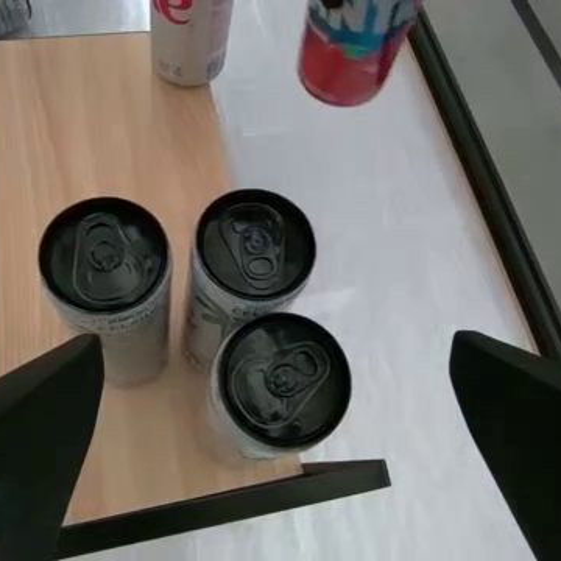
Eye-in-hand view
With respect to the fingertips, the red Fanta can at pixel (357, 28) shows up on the right side of the frame.
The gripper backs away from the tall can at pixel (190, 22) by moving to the right.
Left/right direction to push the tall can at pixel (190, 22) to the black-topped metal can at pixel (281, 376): right.
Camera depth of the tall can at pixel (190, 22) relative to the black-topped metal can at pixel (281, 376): farther.
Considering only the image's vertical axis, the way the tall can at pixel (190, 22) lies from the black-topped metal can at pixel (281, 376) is up.
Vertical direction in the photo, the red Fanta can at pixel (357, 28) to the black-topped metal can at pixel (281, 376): down.
